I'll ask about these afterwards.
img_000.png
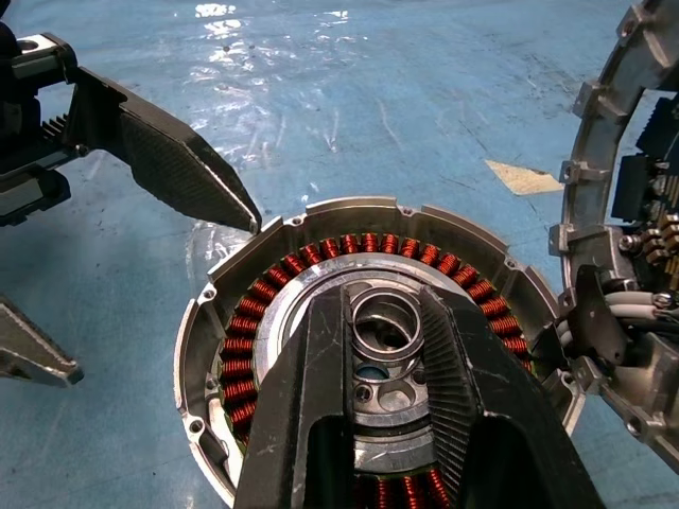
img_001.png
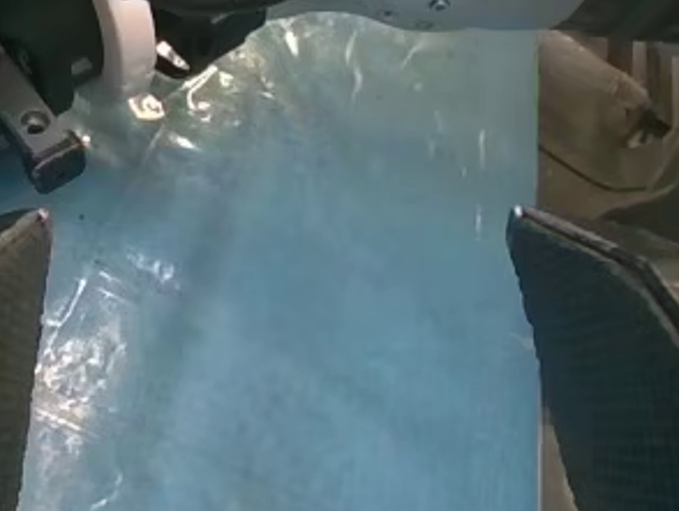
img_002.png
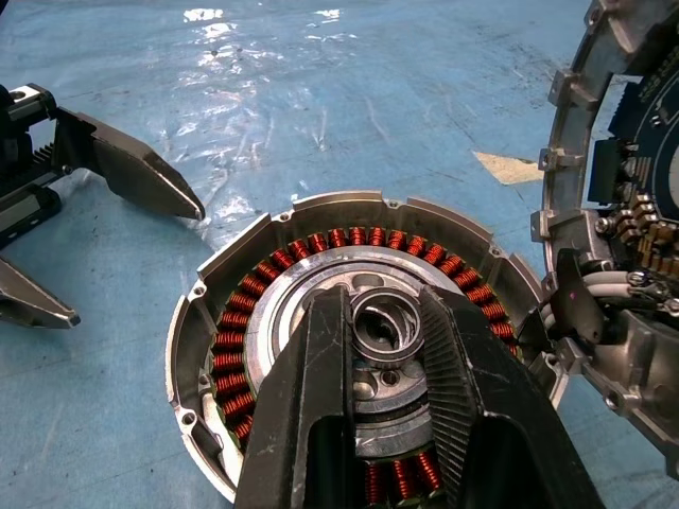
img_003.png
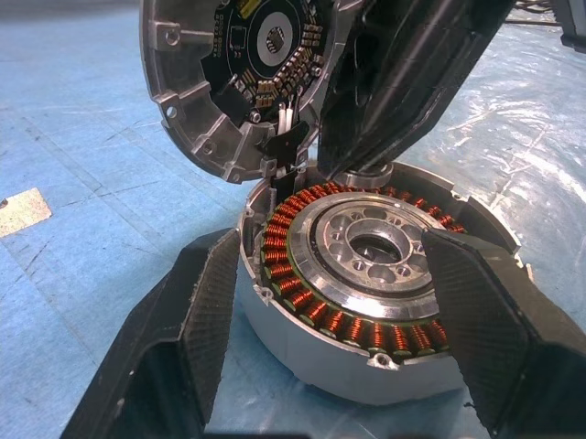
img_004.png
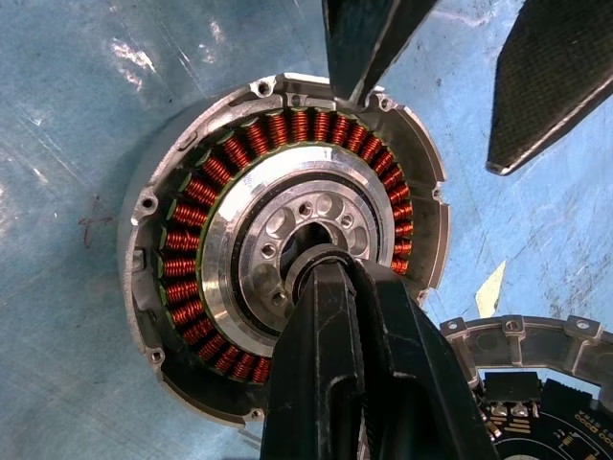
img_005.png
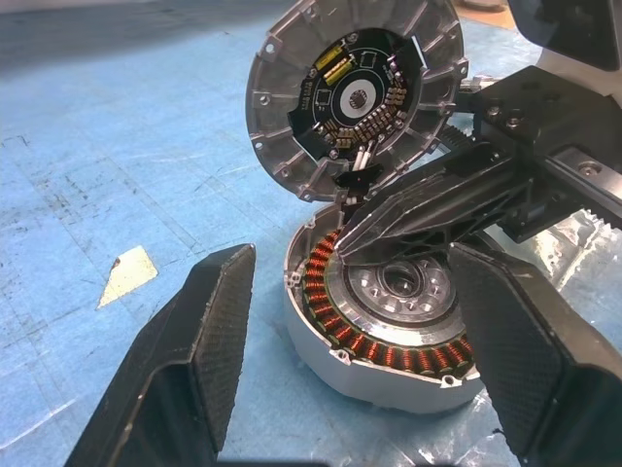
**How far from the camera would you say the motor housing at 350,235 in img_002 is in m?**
0.129 meters

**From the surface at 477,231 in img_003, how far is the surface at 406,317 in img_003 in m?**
0.055 meters

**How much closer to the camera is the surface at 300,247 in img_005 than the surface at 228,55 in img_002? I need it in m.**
0.134 meters

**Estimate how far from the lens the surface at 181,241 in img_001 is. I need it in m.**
0.236 meters

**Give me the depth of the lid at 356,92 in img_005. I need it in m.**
0.146 meters

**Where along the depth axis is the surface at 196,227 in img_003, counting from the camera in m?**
0.164 meters

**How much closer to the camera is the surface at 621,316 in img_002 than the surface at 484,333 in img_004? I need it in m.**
0.033 meters

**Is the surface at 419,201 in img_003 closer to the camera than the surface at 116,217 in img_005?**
Yes

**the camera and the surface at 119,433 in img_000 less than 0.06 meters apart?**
No

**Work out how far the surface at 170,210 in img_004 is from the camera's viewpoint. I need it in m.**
0.085 meters

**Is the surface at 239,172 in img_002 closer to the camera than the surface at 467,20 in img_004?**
No

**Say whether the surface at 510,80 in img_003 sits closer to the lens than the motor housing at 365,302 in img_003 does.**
No

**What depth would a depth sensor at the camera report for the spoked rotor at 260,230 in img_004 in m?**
0.096 meters

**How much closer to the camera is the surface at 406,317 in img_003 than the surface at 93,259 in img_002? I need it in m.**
0.063 meters

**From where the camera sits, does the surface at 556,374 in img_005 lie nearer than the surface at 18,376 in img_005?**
Yes

